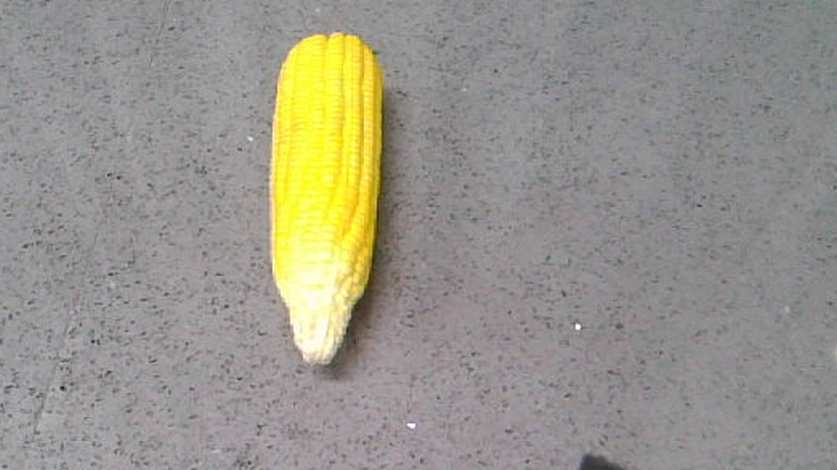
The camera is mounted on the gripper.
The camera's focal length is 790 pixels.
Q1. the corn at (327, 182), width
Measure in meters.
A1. I'd put it at 0.047 meters.

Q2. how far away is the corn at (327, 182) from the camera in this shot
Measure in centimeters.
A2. I'd say 33.0 centimeters.

